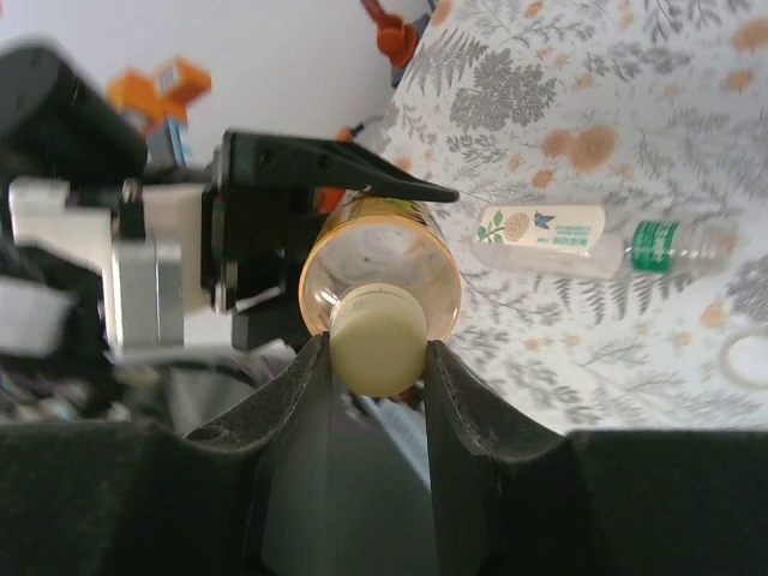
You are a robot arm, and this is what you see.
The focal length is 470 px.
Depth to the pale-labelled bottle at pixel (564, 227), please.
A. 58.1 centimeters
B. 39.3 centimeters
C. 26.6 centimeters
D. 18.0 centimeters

B.

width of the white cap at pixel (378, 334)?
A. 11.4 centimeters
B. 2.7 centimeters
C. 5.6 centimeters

B.

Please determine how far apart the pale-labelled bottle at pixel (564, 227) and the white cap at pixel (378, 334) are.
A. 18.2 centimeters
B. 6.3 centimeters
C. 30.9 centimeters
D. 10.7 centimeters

C.

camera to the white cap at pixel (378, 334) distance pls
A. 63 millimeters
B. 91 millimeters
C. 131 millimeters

C.

